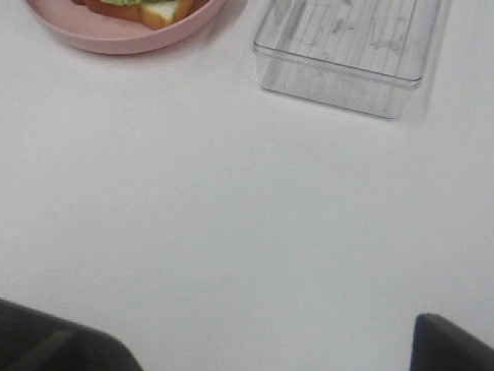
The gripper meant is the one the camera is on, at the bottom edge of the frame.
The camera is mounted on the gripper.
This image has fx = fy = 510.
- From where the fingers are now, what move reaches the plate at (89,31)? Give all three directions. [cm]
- It's 12.8 cm left, 7.2 cm up and 39.9 cm forward.
